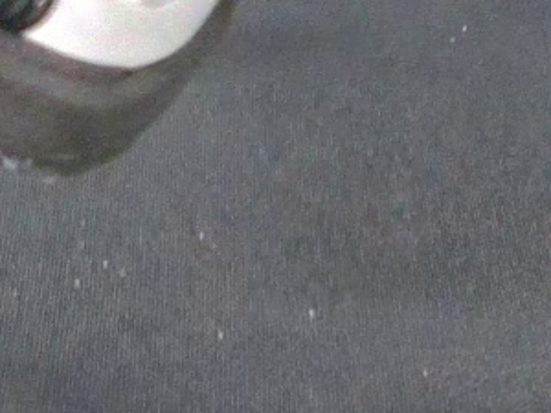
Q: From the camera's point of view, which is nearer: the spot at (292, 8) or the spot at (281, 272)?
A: The spot at (281, 272).
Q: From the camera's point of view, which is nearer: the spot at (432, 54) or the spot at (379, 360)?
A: The spot at (379, 360).
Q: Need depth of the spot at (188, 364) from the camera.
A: Roughly 0.174 m.
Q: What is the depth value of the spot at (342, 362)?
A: Roughly 0.174 m.
